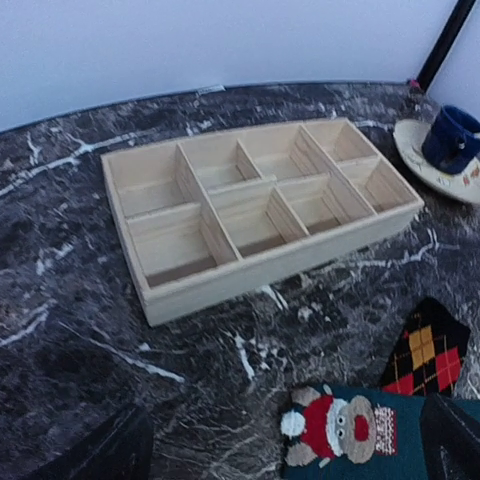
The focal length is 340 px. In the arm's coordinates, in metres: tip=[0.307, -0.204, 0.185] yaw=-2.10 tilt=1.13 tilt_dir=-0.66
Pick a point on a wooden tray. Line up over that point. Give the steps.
Wooden tray: at (206, 204)
Where the gripper would land: (224, 456)
Error right in the picture ≈ -0.036 m
Error up in the picture ≈ 0.194 m
Picture right, in the arm's axes = (cos(yaw), sin(yaw)) = (cos(-2.10), sin(-2.10)) = (-0.505, -0.863)
Picture up, in the arm's axes = (-sin(yaw), cos(yaw)) = (0.863, -0.505)
Move = error right × picture right + error up × picture up = -0.036 × (-0.505, -0.863) + 0.194 × (0.863, -0.505) = (0.186, -0.067) m
Target = tip + move = (0.307, -0.204) + (0.186, -0.067) = (0.493, -0.271) m
Distance to move = √(0.186² + (-0.067)²) = 0.198 m
Lined up before the move (within 0.02 m)? 0.198 ≥ 0.02, so no
